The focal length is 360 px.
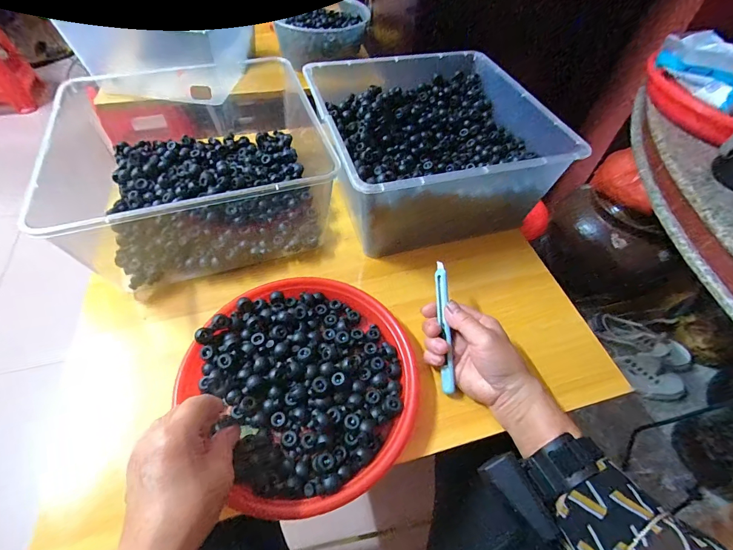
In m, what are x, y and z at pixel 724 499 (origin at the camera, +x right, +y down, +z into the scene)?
(0.732, 0.459, 0.726)

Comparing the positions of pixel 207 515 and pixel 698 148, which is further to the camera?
pixel 698 148

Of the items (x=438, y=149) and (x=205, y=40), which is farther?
(x=205, y=40)

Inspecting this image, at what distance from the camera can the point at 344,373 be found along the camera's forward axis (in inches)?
14.54

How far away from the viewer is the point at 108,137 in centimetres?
121.2

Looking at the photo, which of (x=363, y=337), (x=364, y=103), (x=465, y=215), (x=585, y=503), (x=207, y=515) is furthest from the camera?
(x=364, y=103)

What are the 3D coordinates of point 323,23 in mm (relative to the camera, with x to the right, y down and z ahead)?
(-93, -549, 777)

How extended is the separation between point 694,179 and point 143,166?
759 millimetres

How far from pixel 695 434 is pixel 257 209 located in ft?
3.141

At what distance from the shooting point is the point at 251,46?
32.35 inches

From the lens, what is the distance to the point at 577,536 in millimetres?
289

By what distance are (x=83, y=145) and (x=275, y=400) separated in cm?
133.2

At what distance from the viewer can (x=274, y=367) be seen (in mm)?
371

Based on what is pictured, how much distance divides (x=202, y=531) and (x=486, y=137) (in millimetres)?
572

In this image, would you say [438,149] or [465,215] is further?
[438,149]

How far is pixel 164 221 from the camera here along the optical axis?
0.461 metres

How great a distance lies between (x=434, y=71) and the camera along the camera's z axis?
1.894ft

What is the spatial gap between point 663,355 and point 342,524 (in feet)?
2.650

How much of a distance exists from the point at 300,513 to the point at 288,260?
297 millimetres

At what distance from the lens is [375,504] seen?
0.739 meters

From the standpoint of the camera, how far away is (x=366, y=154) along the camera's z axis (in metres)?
0.469

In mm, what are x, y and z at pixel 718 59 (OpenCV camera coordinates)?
(482, -295, 487)

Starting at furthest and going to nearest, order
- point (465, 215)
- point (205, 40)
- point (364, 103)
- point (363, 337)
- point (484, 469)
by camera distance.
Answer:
point (205, 40)
point (364, 103)
point (465, 215)
point (363, 337)
point (484, 469)
